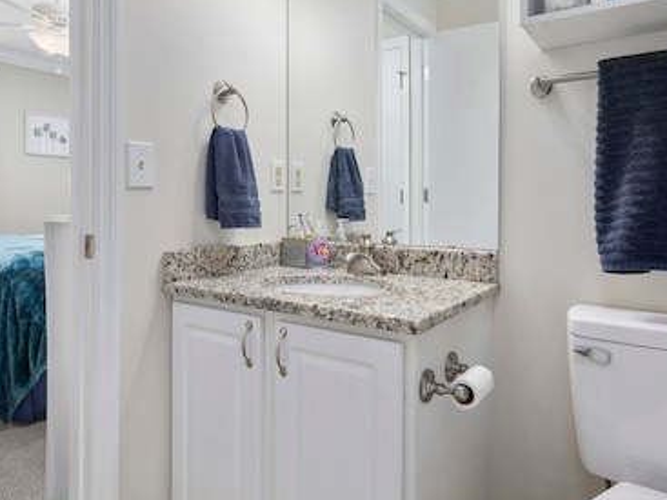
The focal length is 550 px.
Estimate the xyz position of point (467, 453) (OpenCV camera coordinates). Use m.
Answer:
(0.36, 0.54, 1.50)

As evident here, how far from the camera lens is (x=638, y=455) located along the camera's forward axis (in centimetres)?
130

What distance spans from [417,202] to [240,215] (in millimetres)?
577

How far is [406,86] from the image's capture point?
5.93 ft

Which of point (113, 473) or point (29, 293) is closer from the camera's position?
point (113, 473)

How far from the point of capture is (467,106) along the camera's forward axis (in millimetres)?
1653

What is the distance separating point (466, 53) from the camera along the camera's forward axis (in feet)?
5.39

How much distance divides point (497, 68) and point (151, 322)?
1.26 meters

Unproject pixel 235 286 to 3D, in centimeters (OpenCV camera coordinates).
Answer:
(-28, 10, 157)

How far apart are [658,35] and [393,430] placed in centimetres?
116

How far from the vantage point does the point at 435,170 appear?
176 centimetres

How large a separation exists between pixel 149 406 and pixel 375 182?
1013mm

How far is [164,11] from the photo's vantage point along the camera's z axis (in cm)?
156

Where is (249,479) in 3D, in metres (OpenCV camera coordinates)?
(-0.22, 0.59, 1.49)

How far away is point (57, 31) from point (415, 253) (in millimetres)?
2640

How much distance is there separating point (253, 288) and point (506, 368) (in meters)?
0.77

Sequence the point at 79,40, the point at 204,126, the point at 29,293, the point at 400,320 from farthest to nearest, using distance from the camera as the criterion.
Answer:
the point at 29,293, the point at 204,126, the point at 79,40, the point at 400,320

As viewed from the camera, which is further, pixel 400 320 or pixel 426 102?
pixel 426 102

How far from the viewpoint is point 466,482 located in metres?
1.50

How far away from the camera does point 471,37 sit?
1.62m

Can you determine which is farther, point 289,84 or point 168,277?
point 289,84

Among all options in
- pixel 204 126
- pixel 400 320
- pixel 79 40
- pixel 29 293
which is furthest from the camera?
pixel 29 293

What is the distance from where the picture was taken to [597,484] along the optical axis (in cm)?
153
